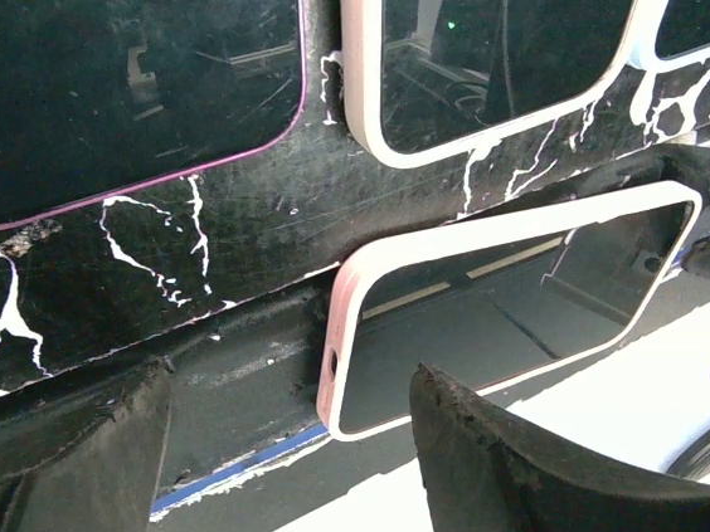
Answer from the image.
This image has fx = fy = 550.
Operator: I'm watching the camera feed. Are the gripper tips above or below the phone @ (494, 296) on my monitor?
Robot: Below.
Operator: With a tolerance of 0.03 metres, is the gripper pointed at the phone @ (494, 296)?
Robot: No.
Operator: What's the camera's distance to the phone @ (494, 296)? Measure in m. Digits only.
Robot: 0.176
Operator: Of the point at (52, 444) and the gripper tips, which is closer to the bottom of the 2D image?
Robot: The point at (52, 444).
